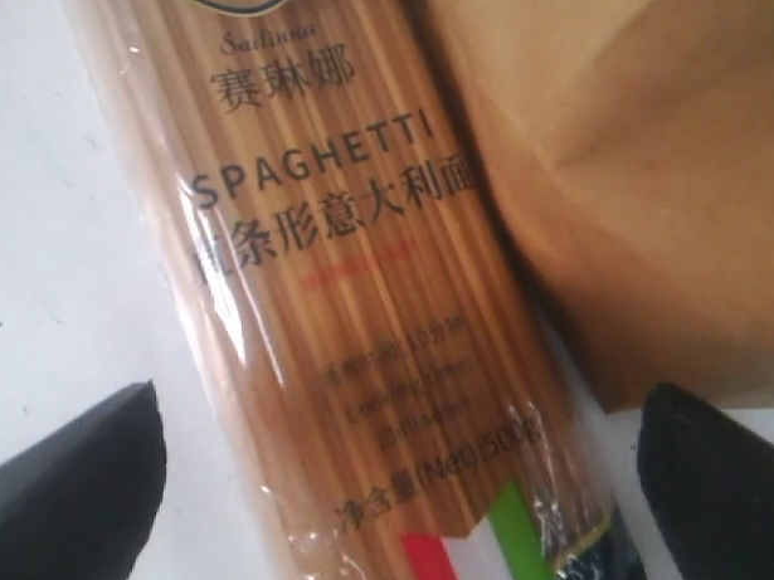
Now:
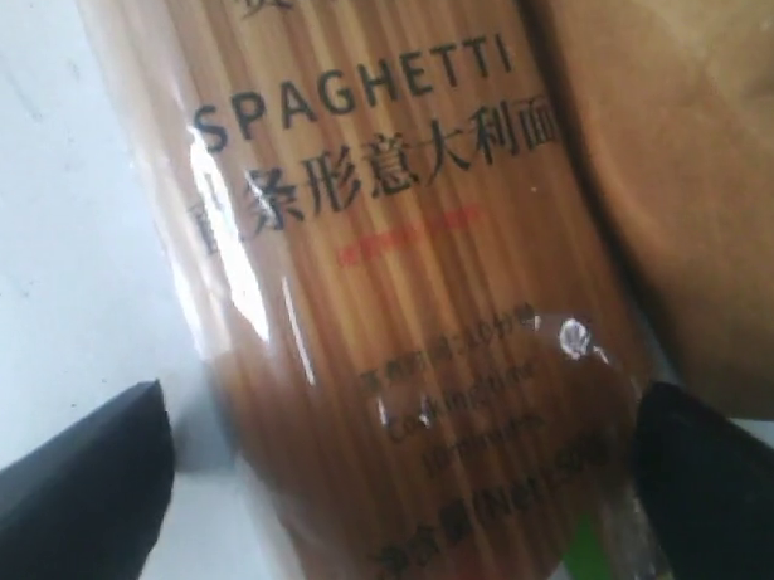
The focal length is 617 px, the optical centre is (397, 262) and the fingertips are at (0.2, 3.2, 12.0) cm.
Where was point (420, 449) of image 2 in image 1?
[373, 429]
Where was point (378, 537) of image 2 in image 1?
[340, 496]
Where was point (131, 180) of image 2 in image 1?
[140, 230]
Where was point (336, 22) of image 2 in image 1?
[298, 113]
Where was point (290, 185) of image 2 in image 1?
[265, 231]
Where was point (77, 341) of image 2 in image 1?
[98, 356]
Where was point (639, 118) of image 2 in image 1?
[514, 176]
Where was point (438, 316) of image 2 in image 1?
[383, 326]
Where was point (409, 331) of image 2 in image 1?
[359, 339]
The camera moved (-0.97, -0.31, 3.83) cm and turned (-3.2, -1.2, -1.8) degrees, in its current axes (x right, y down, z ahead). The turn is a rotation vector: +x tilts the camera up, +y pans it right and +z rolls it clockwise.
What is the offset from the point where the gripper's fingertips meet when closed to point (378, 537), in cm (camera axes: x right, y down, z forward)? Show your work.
In image 1: (340, 496)
Lens distortion: small
Corrected for the turn = (340, 496) rotated by (3.2, 1.2, 1.8) degrees = (347, 455)
Shift in y = 455 - 537 = -82 px
Pixels from centre = 455 - 262 = 193 px
Depth = (focal length · move down - pixels from centre · move ahead) / shift = (617 · (-0.31) - 193 · 3.83) / (-82) = (-191.27 - 739.19) / (-82) = -930.46 / (-82) = 11.3 cm
Right of the camera = (x - centre x) · depth / focal length = (378 - 397) · 11.3 / 617 = -0.3 cm
Down from the camera = (y - centre y) · depth / focal length = (537 - 262) · 11.3 / 617 = 5.0 cm
From the fingertips = (right, down, depth) - fingertips = (-0.3, 5.0, 11.3) - (0.2, 3.2, 12.0) = (-0.5, 1.8, -0.7) cm
Would the fingertips close on that exact spot? maybe
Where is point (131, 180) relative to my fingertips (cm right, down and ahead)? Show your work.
In image 1: (140, 230)
Lens distortion: small
Corrected for the turn = (140, 230) rotated by (3.2, 1.2, 1.8) degrees = (156, 188)
Shift in x = 156 - 131 = 25 px
Pixels from centre = 156 - 397 = -241 px
Depth = (focal length · move right - pixels from centre · move ahead) / shift = (617 · (-0.97) - (-241) · 3.83) / 25 = (-598.49 - (-923.03)) / 25 = 324.54 / 25 = 13.0 cm
Right of the camera = (x - centre x) · depth / focal length = (131 - 397) · 13.0 / 617 = -5.6 cm
Down from the camera = (y - centre y) · depth / focal length = (180 - 262) · 13.0 / 617 = -1.7 cm
From the fingertips = (right, down, depth) - fingertips = (-5.6, -1.7, 13.0) - (0.2, 3.2, 12.0) = (-5.8, -4.9, 1.0) cm
Would the fingertips close on that exact spot? no
